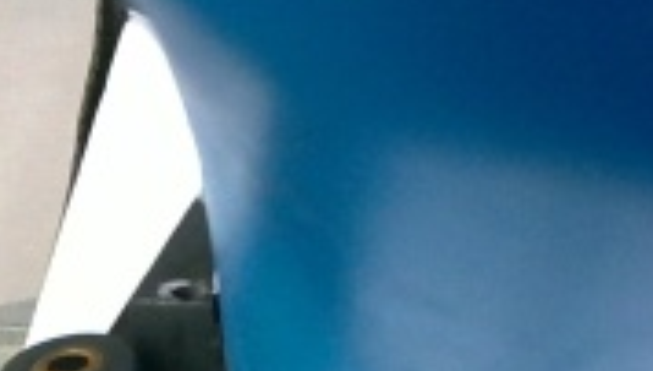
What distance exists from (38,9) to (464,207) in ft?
5.172

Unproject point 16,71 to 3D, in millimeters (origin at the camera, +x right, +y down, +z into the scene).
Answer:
(-515, -191, 1378)

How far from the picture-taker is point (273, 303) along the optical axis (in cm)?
6.3

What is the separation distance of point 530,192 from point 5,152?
130.0 centimetres

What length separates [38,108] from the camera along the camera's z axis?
131.1cm

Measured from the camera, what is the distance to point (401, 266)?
5.2cm

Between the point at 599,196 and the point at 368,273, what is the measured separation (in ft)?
0.055

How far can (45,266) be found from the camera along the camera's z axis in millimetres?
1085

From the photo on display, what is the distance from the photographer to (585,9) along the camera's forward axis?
37mm

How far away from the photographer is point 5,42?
1439mm

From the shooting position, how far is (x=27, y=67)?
138.1 centimetres

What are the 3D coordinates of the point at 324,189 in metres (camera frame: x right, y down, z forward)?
(0.000, 0.000, 0.050)

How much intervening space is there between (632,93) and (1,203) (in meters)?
1.230

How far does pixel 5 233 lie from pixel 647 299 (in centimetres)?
117.9

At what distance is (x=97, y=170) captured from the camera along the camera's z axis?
247 mm

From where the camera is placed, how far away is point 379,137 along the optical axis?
45 millimetres

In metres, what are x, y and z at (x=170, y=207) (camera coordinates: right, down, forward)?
(-0.044, 0.006, 0.234)
